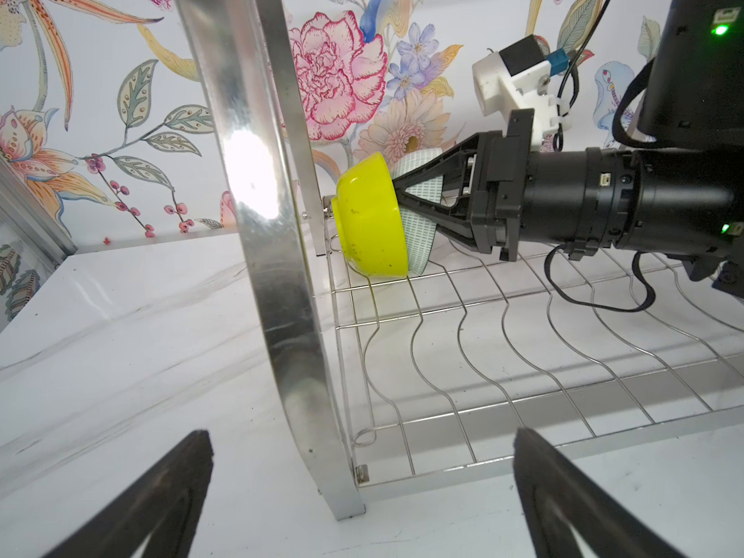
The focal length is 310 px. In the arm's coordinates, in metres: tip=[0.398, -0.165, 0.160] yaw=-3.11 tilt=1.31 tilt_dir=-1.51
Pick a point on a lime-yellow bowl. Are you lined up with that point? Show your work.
Lime-yellow bowl: pixel (368, 217)
Where the gripper would land if it went straight down: (382, 555)
Offset right in the image: about 0.004 m
Offset up in the image: about 0.178 m
Image right, in the arm's axes = (cos(yaw), sin(yaw)) = (cos(-3.11), sin(-3.11)) = (-1.000, -0.032)
Image up, in the arm's axes = (-sin(yaw), cos(yaw)) = (0.032, -1.000)
Move = offset right * image right + offset up * image up = 0.004 * (-1.000, -0.032) + 0.178 * (0.032, -1.000) = (0.002, -0.178) m
Target = tip + move = (0.398, -0.165) + (0.002, -0.178) = (0.400, -0.343) m
Distance to move = sqrt(0.002^2 + (-0.178)^2) = 0.178 m
Lined up (within 0.02 m)? 0.178 >= 0.02, so no
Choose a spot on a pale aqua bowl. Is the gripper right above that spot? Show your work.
Pale aqua bowl: pixel (419, 236)
Where the gripper would land if it went straight down: (382, 555)
Offset right in the image: about 0.043 m
Offset up in the image: about 0.173 m
Image right, in the arm's axes = (cos(yaw), sin(yaw)) = (cos(-3.11), sin(-3.11)) = (-1.000, -0.032)
Image up, in the arm's axes = (-sin(yaw), cos(yaw)) = (0.032, -1.000)
Move = offset right * image right + offset up * image up = 0.043 * (-1.000, -0.032) + 0.173 * (0.032, -1.000) = (-0.037, -0.174) m
Target = tip + move = (0.398, -0.165) + (-0.037, -0.174) = (0.361, -0.339) m
Distance to move = sqrt((-0.037)^2 + (-0.174)^2) = 0.178 m
Lined up (within 0.02 m)? 0.178 >= 0.02, so no
